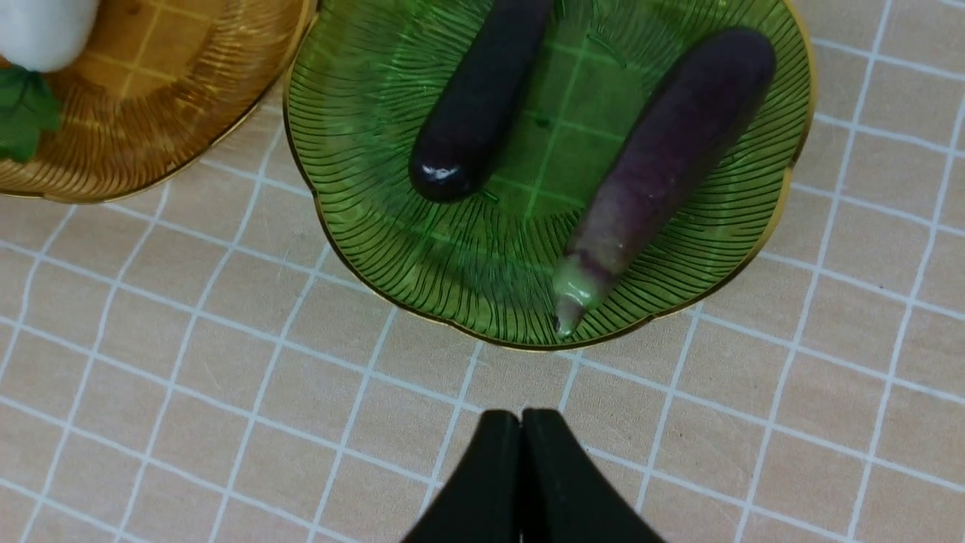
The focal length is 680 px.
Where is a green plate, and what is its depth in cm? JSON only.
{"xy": [377, 189], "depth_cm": 36.3}
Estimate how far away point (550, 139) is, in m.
0.37
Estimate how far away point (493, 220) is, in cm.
36.6
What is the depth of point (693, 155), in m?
0.32
